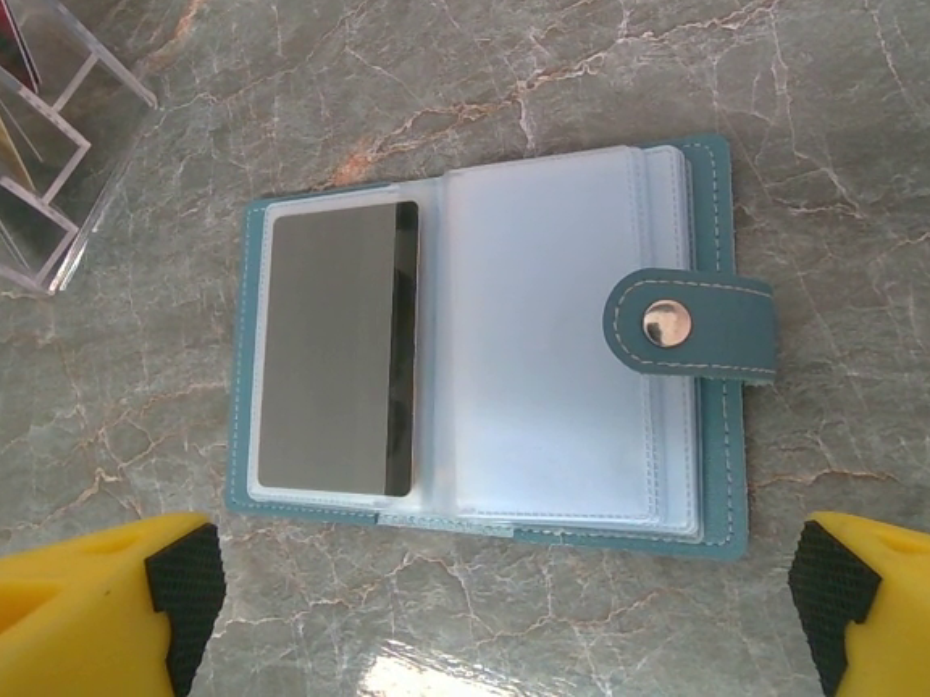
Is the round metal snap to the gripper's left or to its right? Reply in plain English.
Easy: right.
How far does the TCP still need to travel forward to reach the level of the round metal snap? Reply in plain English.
46 millimetres or so.
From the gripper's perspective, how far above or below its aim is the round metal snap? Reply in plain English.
The round metal snap is 14 millimetres up.
